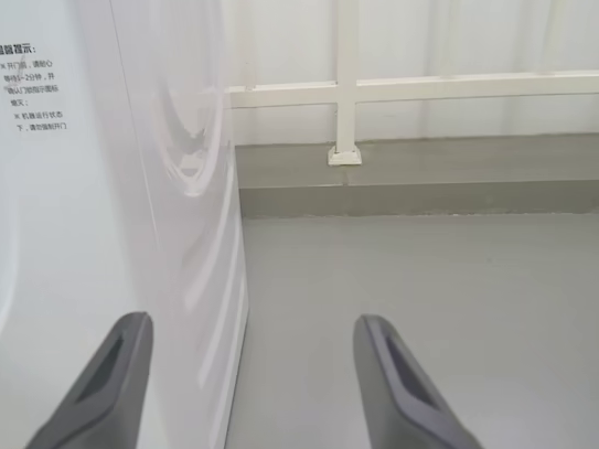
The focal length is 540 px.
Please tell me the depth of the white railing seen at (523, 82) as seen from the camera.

125.1 cm.

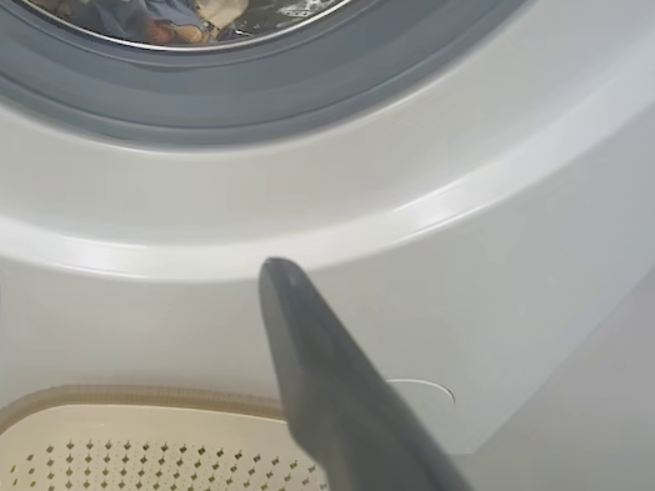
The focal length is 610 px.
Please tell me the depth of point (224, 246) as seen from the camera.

34.4 cm.

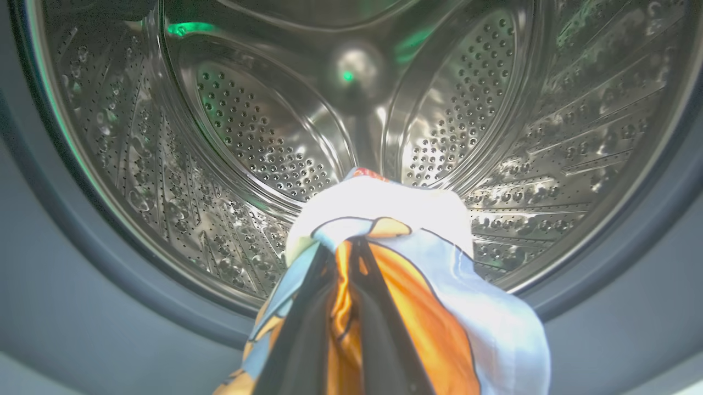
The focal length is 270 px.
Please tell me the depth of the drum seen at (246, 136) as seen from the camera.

41.5 cm.

